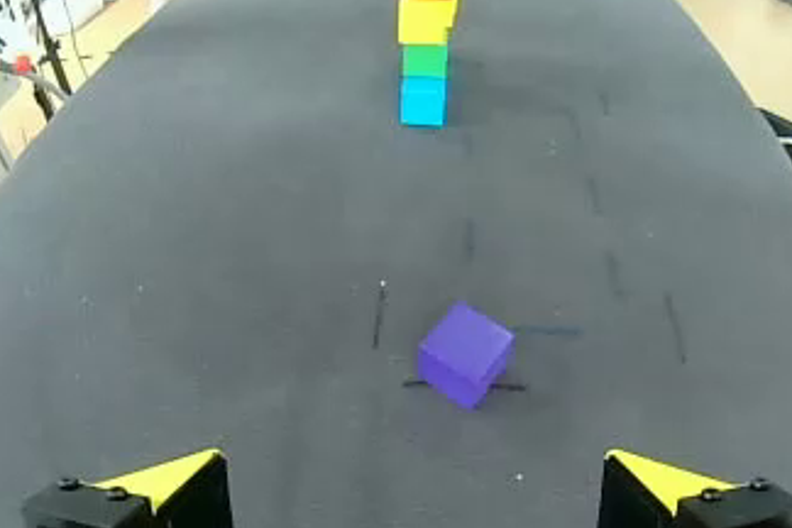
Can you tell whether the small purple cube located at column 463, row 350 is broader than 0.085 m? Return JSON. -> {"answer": false}
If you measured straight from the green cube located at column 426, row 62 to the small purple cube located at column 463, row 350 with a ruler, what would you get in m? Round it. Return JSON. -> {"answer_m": 0.21}
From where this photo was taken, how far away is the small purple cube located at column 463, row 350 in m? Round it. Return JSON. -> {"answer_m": 0.21}
